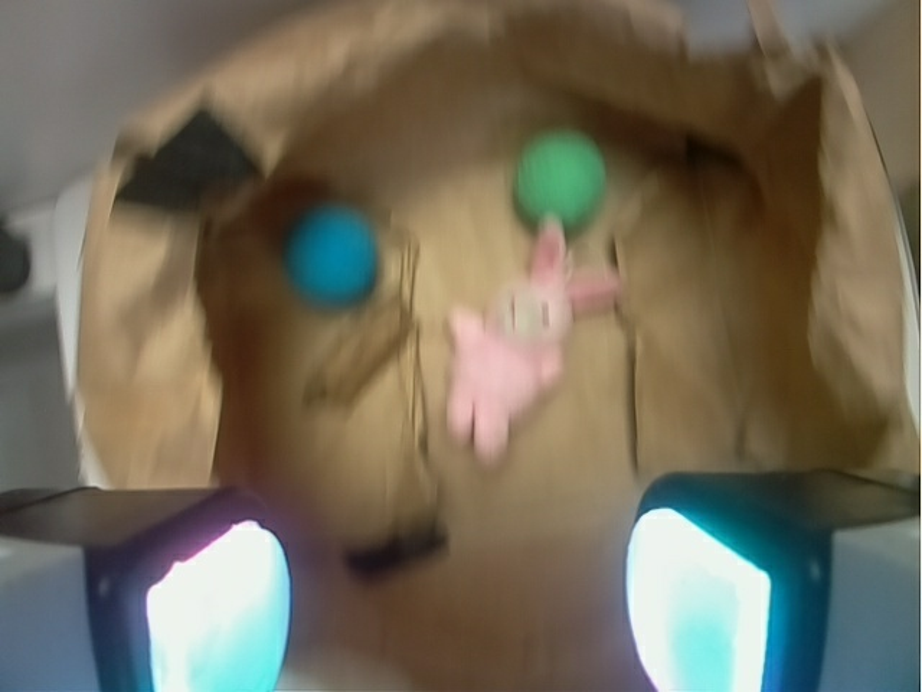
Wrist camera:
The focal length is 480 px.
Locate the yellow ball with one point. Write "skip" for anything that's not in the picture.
skip

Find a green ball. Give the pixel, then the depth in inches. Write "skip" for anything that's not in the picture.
(561,176), 7.7 in

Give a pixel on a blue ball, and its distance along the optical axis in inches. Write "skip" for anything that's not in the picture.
(330,255), 7.4 in

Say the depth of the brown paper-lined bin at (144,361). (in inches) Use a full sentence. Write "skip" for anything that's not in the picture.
The camera's distance to the brown paper-lined bin at (144,361) comes out to 4.8 in.

